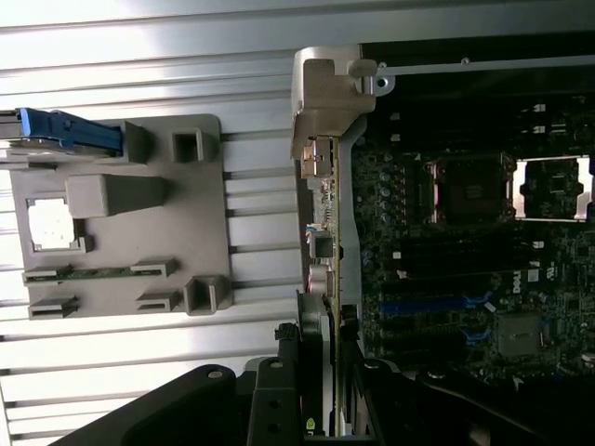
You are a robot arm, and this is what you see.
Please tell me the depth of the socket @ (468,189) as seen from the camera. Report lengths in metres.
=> 0.373 metres.
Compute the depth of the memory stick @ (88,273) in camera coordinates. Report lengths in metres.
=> 0.378 metres.
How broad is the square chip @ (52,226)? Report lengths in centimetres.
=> 4.5 centimetres.
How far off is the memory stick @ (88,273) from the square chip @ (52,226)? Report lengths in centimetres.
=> 5.9 centimetres.
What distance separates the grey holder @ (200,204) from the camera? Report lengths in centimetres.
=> 38.5 centimetres.
